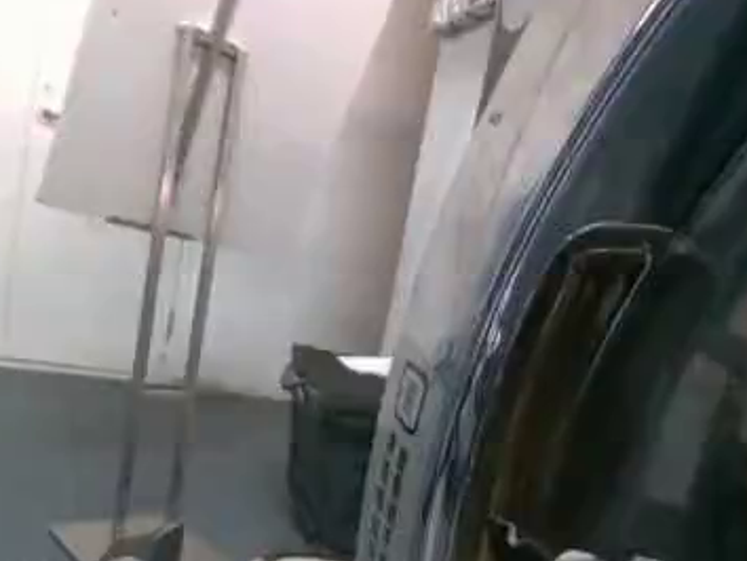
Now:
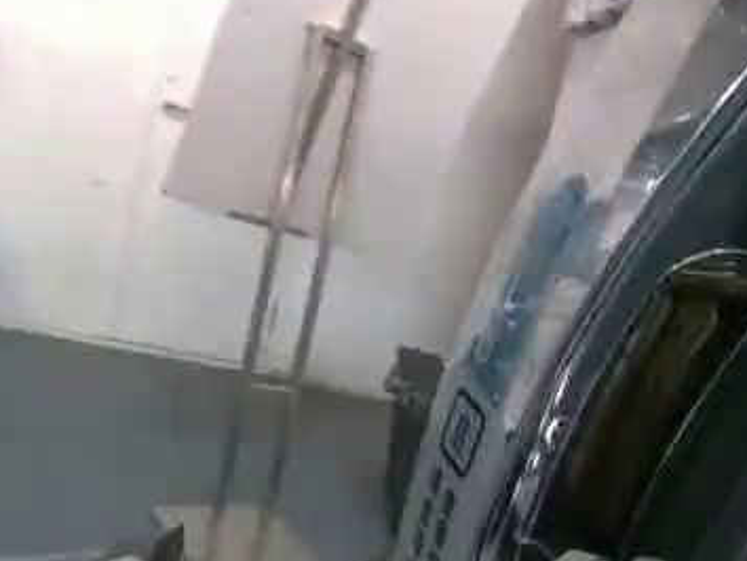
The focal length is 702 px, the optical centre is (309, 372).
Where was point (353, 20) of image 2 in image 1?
[223, 20]
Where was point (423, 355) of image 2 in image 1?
[316, 351]
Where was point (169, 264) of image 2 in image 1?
[56, 277]
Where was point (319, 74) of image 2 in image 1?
[192, 76]
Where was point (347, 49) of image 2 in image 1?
[218, 50]
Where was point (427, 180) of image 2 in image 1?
[307, 179]
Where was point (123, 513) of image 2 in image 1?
[18, 534]
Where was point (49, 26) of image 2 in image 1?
out of view
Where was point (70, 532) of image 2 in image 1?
out of view
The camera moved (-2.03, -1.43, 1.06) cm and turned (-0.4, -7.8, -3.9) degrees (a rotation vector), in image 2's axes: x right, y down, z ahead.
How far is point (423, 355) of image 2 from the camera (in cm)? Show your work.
Same point in image 1: (316, 351)
Lens distortion: small
With the camera's turn undone = (316, 351) rotated by (0.4, 7.8, 3.9) degrees = (414, 350)
Shift in x = 414 − 423 = -9 px, too small to triangulate
Estimated depth ≈ 179.4 cm
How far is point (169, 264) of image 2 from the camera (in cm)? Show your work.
Same point in image 1: (56, 277)
Lens distortion: small
With the camera's turn undone = (56, 277) rotated by (0.4, 7.8, 3.9) degrees = (166, 262)
Shift in x = 166 − 169 = -3 px, too small to triangulate
Estimated depth ≈ 337.3 cm
